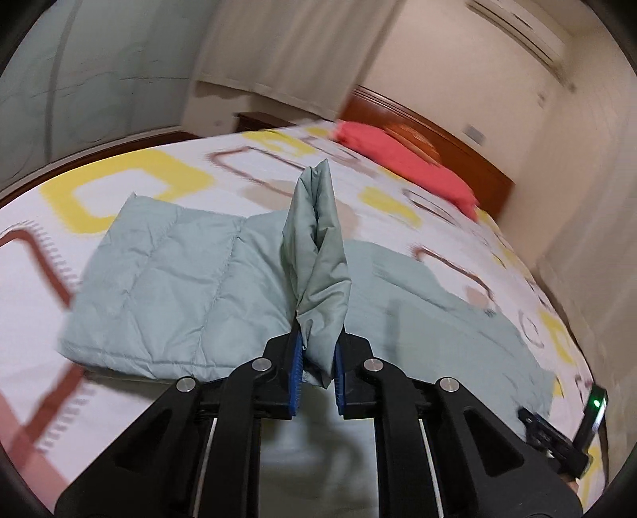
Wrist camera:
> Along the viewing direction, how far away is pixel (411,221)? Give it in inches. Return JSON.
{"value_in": 24.5}
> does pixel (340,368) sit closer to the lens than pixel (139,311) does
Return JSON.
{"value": true}
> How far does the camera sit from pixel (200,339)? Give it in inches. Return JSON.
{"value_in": 5.1}
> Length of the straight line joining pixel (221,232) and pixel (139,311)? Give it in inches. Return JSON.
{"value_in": 4.3}
